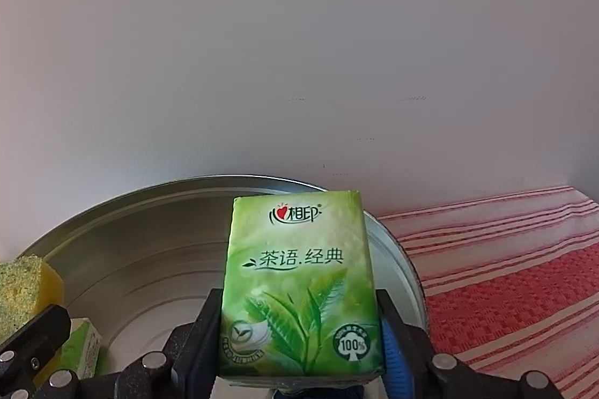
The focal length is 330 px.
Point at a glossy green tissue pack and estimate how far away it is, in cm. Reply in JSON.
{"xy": [300, 315], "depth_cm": 9.8}
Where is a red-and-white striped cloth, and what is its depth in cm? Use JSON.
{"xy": [535, 279], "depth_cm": 21.1}
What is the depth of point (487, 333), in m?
0.179
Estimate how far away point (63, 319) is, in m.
0.109
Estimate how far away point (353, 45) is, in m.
0.238
